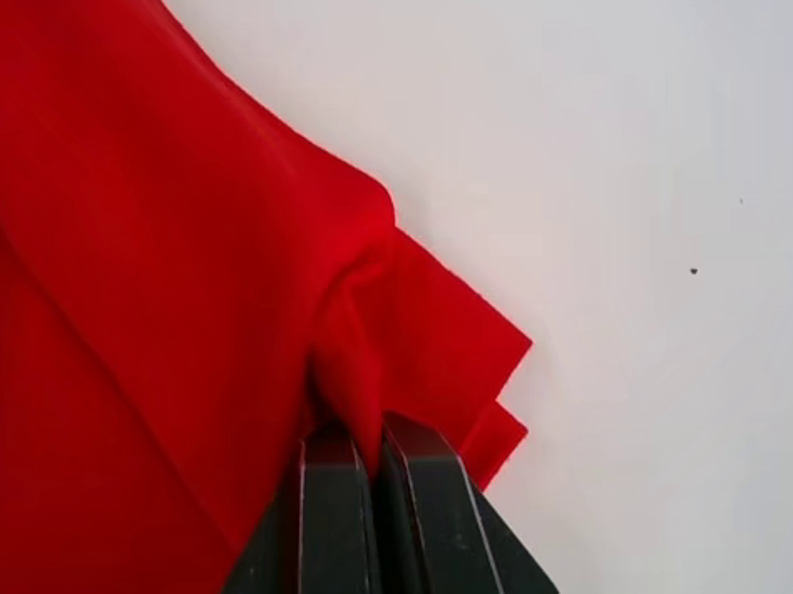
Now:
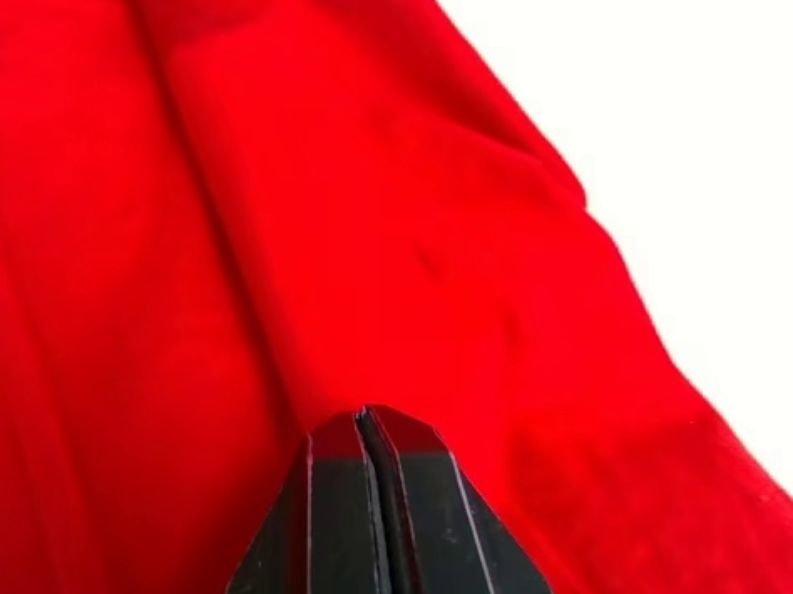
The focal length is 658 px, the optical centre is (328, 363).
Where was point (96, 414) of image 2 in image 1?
out of view
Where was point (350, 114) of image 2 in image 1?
out of view
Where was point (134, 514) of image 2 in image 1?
out of view
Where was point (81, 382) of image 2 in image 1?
out of view
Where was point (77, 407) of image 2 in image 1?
out of view
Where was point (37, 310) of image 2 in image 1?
out of view
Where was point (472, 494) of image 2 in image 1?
on the gripper
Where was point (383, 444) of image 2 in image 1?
on the gripper
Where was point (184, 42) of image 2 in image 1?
out of view
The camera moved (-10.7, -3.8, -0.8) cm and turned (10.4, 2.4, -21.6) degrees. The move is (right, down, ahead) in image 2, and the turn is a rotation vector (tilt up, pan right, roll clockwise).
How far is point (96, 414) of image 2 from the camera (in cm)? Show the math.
Same point in image 1: out of view, so can't triangulate
Estimated depth ≈ 10.4 cm
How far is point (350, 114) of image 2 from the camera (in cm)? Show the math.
Same point in image 1: out of view, so can't triangulate
Estimated depth ≈ 14.2 cm
